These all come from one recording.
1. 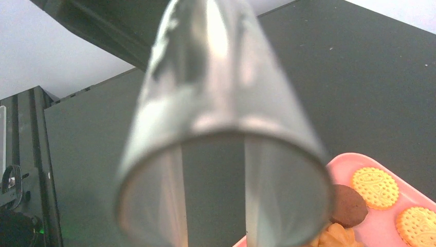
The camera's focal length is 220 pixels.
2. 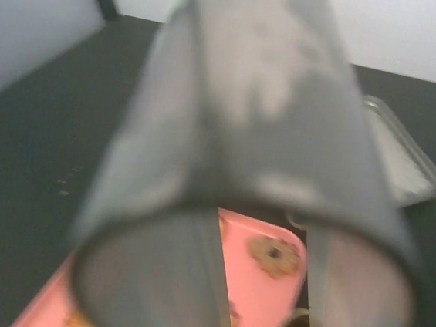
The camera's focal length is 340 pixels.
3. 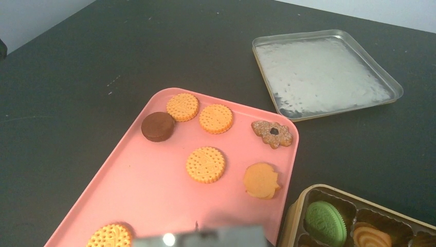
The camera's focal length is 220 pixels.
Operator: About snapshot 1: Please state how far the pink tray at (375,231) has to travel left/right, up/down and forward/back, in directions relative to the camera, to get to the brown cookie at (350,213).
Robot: Left 1.1 in, up 0.8 in and back 0.1 in
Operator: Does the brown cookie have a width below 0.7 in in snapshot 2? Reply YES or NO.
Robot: NO
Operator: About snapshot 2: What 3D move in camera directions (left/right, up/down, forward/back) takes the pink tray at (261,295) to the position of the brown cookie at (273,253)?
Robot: Right 0.4 in, up 1.3 in and forward 0.8 in
